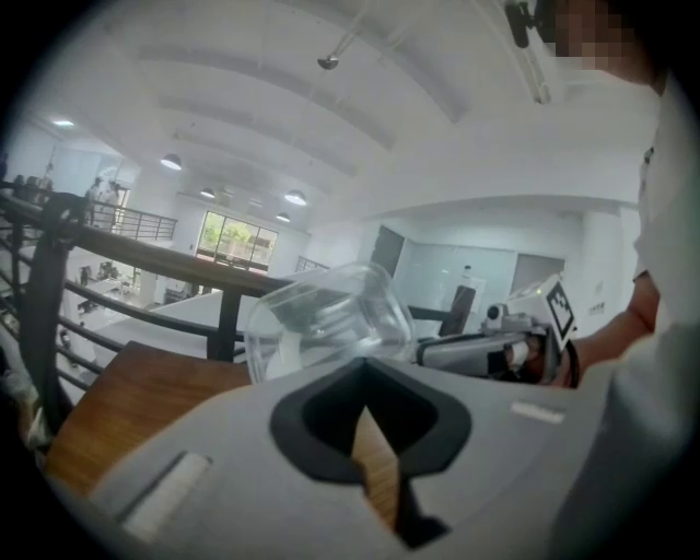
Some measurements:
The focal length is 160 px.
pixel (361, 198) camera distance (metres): 3.33
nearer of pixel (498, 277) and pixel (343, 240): pixel (498, 277)
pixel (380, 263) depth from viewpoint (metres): 3.91
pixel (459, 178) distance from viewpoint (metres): 1.52
